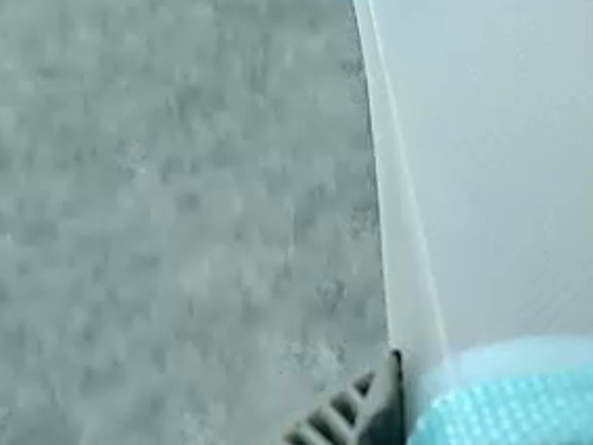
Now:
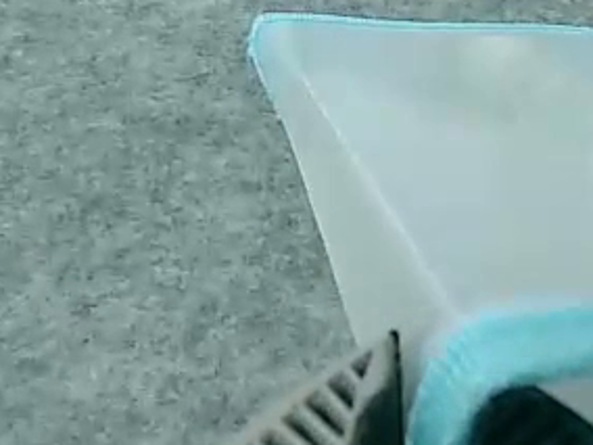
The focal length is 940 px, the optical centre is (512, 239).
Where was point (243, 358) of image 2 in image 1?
[353, 238]
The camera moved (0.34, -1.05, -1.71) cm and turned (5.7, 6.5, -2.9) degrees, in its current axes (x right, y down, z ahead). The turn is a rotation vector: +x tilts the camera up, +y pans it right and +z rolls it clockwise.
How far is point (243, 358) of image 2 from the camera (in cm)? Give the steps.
Match in image 1: (353, 238)
Lens distortion: small
With the camera's turn undone = (353, 238) rotated by (-5.7, -6.5, 2.9) degrees = (238, 322)
Parallax in y = 322 - 358 = -36 px
Pixels from centre = 322 - 239 = 83 px
Depth = (focal length * move down - pixels from centre * move ahead) / parallax = (940 * (-1.05) - 83 * (-1.71)) / (-36) = (-987 - (-141.93)) / (-36) = -845.07 / (-36) = 23.5 cm
